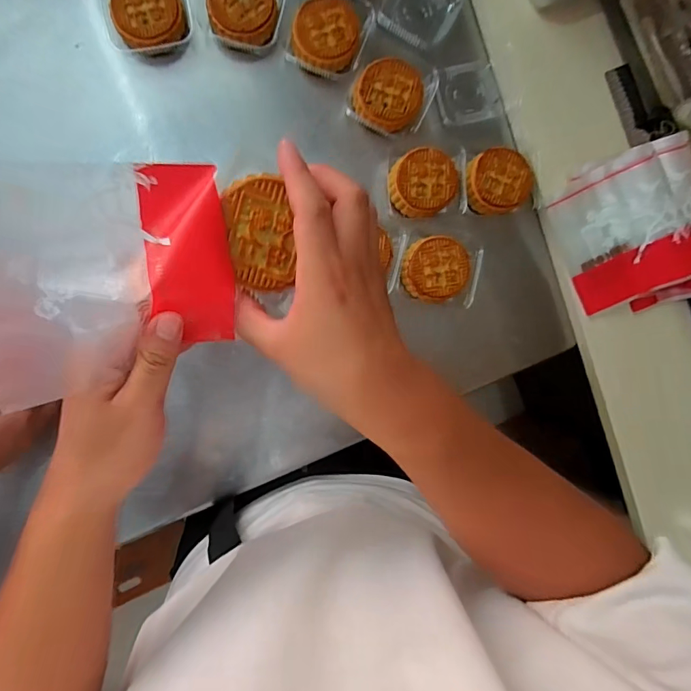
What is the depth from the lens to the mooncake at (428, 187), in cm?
44.4
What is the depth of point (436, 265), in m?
0.43
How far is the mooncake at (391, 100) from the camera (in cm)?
44.2
